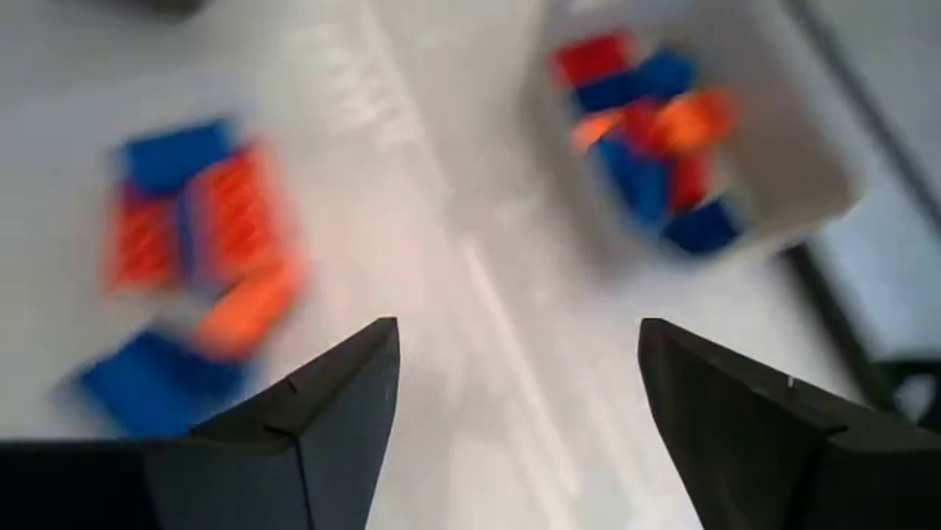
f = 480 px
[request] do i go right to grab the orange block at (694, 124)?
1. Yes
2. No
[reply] 1.
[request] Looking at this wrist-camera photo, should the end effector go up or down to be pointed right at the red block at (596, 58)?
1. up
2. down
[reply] 1.
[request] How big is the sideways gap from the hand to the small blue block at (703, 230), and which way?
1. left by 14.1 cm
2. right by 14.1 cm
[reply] 2.
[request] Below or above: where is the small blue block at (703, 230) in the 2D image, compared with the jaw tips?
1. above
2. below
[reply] 1.
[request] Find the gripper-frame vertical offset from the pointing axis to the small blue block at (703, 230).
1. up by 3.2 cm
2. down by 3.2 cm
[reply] 2.
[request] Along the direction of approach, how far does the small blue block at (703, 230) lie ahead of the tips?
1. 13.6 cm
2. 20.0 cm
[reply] 2.
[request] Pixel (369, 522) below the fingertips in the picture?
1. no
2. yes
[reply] 2.
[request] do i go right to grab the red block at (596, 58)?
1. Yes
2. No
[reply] 1.
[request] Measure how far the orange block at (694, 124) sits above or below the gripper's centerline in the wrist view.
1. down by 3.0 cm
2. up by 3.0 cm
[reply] 2.
